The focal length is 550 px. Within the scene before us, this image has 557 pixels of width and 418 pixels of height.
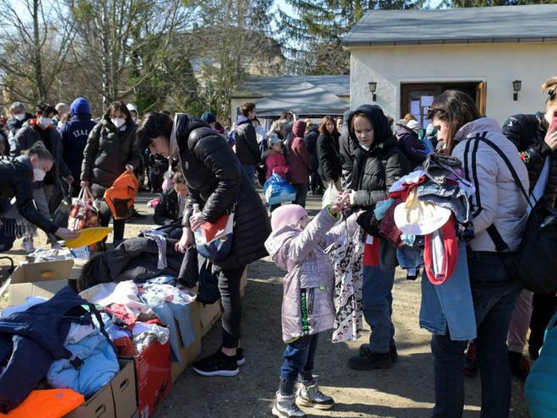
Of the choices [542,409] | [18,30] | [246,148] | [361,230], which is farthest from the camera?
[18,30]

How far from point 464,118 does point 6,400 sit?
94.8 inches

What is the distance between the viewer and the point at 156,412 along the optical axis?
329cm

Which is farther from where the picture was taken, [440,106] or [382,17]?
[382,17]

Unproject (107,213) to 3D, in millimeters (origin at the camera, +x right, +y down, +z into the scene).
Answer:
(-1938, 48, 6300)

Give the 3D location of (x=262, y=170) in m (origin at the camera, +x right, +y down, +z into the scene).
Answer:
(-0.36, -0.91, 12.93)

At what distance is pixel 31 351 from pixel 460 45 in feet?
36.2

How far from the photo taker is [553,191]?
320cm

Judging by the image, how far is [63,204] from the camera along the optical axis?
631 centimetres

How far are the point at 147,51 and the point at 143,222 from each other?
1526cm

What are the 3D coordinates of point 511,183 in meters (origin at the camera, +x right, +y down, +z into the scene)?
(1.04, -0.11, 2.43)

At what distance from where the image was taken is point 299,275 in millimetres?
3006

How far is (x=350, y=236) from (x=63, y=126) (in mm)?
5495

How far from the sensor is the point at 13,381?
2.39 m

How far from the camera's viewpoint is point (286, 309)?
301 cm

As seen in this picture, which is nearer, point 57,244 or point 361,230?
point 361,230

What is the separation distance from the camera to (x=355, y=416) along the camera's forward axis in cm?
321

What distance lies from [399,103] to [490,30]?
2550 millimetres

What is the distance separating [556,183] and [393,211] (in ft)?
4.20

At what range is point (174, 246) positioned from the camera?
14.9 ft

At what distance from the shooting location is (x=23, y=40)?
715 inches

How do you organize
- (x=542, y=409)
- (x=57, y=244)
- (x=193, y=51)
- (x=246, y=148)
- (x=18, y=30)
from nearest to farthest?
(x=542, y=409) → (x=57, y=244) → (x=246, y=148) → (x=18, y=30) → (x=193, y=51)

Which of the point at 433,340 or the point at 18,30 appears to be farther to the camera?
the point at 18,30
